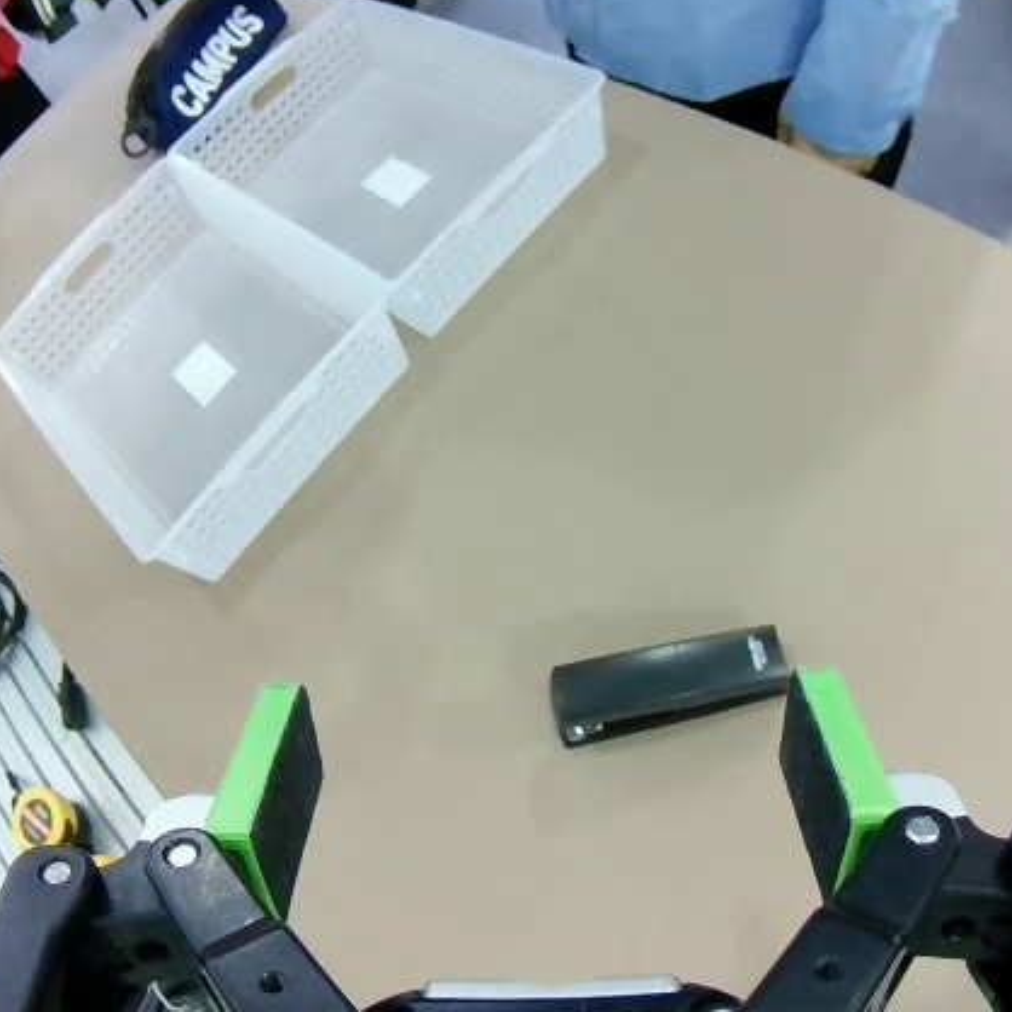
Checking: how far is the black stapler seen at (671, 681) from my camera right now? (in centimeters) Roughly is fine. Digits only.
40

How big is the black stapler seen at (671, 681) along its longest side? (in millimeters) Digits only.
114

